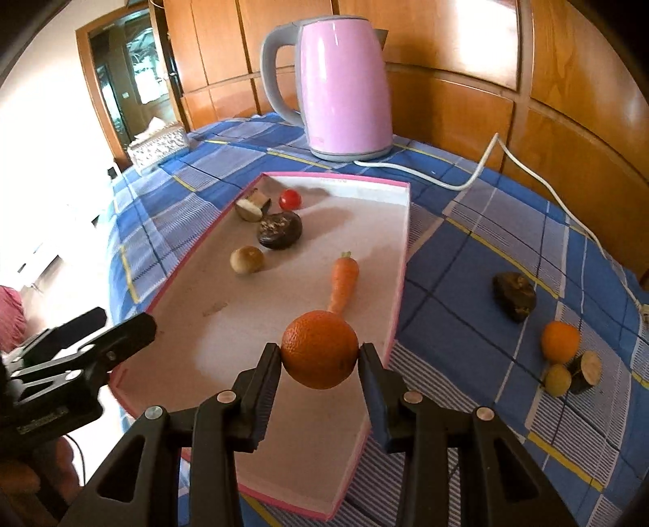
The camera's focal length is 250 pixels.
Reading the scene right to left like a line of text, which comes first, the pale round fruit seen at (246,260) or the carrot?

The carrot

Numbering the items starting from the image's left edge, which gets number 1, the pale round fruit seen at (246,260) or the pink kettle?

The pale round fruit

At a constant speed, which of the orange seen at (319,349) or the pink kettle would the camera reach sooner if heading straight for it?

The orange

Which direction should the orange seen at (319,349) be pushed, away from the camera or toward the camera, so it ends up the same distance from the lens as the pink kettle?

Away from the camera

